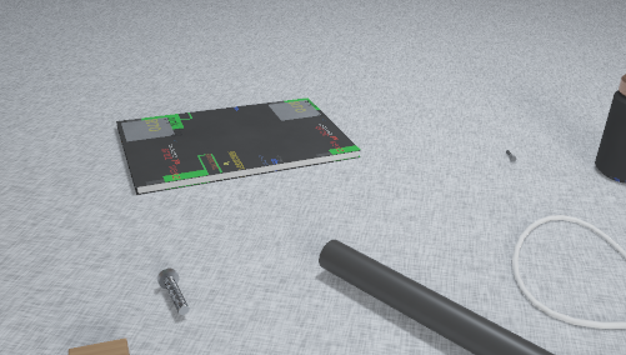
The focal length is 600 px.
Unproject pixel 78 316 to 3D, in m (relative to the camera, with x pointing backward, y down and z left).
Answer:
(-0.428, 0.097, 0.163)

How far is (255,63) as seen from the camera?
0.91 metres

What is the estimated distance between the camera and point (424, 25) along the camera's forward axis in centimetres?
112.8

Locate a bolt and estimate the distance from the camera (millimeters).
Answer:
(173, 289), 437 millimeters

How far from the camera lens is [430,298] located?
408 mm

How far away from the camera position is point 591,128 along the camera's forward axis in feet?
2.39

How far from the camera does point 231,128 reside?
0.69m

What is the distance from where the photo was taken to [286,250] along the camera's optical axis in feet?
1.63

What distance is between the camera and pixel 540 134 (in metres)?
0.71

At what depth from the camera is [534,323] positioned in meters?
0.42

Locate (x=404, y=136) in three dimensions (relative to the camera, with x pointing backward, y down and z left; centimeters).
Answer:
(-69.6, -4.7, -10.6)

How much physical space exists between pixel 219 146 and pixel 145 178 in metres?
0.09
